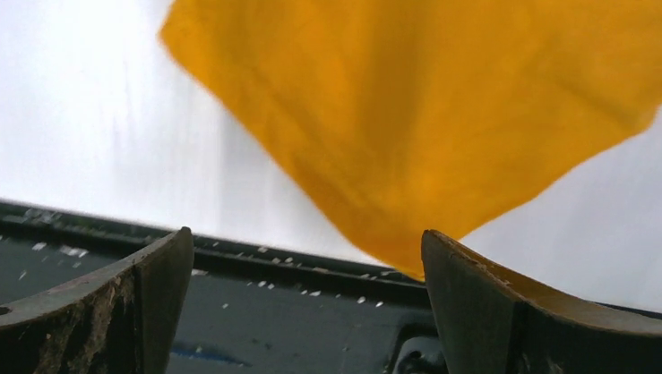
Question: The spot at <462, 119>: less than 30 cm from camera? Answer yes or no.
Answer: yes

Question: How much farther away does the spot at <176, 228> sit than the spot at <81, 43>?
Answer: It's 4.1 cm deeper.

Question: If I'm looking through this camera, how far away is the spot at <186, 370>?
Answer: Around 24.0 cm.

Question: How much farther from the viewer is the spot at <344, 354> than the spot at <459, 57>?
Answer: The spot at <344, 354> is farther by 7.1 cm.

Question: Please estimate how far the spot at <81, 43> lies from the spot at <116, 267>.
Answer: Around 11.4 cm, point to point.

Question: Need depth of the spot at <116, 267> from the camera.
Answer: I'd estimate 10.0 cm.

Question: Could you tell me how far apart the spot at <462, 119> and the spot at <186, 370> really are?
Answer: About 21.9 cm apart.

